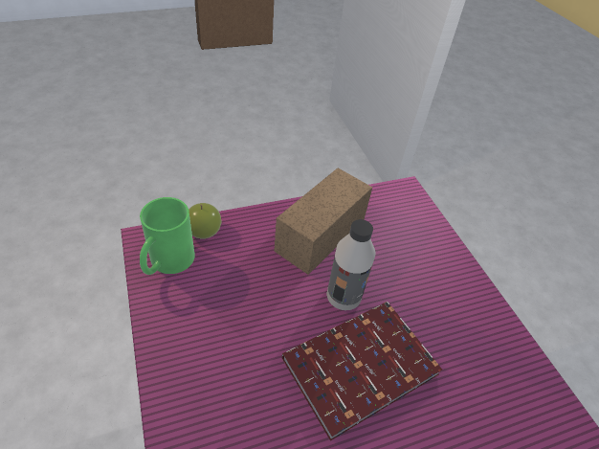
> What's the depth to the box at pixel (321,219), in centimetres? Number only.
73.4
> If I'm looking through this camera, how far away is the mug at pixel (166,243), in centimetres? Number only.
68.9
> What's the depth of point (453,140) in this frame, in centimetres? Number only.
210.3
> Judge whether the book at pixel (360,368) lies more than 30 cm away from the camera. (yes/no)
Yes.
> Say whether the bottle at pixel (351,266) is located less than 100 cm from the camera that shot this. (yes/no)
Yes.
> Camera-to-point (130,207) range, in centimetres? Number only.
166.6
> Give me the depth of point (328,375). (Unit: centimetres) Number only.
63.1
